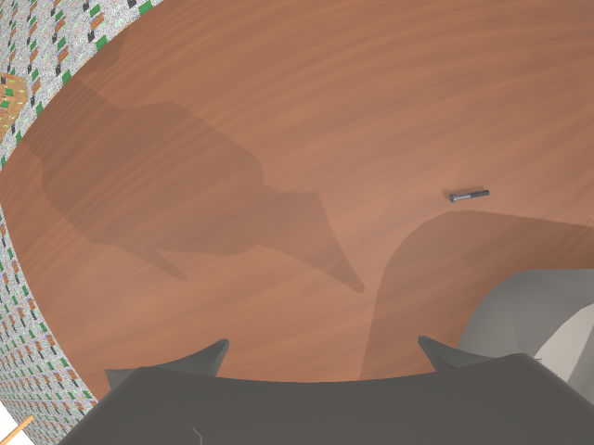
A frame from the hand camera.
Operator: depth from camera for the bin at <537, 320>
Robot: About 3.6 in
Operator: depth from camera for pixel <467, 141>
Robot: About 4.9 in
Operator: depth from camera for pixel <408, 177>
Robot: About 5.1 in
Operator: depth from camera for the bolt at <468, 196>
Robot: About 4.9 in
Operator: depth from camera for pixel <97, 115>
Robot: About 5.4 in
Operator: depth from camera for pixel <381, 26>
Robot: About 4.6 in
